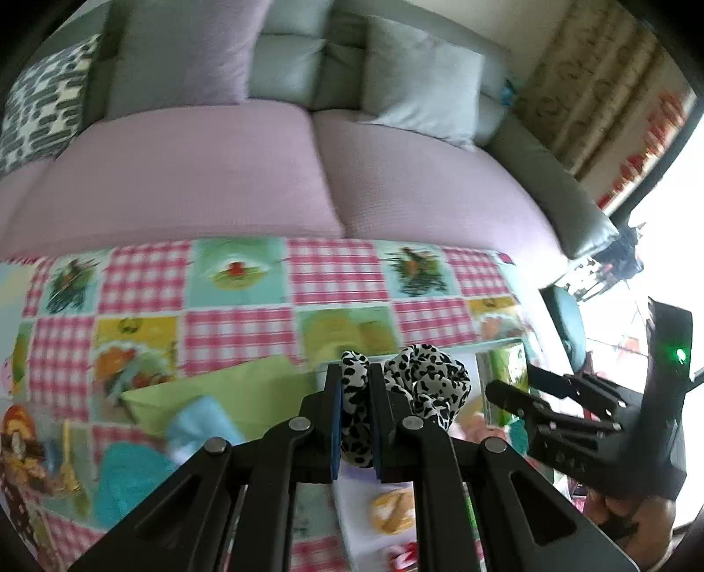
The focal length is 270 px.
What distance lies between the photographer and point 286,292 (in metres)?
0.298

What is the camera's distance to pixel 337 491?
0.656 ft

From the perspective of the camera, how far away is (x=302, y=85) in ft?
1.939

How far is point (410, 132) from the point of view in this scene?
62.9 cm

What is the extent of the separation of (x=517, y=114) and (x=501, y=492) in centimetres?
172.4

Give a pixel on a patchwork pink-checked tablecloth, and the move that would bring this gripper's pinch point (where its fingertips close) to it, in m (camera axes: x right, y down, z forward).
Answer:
(334,273), offset (-0.020, -0.071, 0.199)

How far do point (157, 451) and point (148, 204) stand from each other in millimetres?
334

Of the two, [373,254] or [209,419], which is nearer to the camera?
[209,419]

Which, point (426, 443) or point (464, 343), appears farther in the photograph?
point (464, 343)

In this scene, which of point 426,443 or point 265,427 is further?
point 265,427

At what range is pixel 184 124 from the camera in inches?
15.74

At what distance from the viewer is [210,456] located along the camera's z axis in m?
0.060

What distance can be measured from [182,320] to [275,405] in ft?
0.433

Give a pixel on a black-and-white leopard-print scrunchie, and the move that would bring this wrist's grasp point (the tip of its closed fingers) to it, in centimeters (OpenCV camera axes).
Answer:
(422, 383), offset (3.9, 0.8, 0.7)

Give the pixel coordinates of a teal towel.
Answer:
(128,479)

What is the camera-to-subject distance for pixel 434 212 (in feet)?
1.562

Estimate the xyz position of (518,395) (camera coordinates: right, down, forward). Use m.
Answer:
(0.116, 0.064, 0.153)

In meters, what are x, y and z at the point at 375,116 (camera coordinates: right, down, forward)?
(0.065, -0.492, 0.590)

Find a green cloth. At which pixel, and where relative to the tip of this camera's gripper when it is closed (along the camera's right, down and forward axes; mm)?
[229,391], offset (-115, 49, 98)

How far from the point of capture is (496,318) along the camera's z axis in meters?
0.376

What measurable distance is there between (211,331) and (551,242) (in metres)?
0.871

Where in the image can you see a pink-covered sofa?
[219,175]
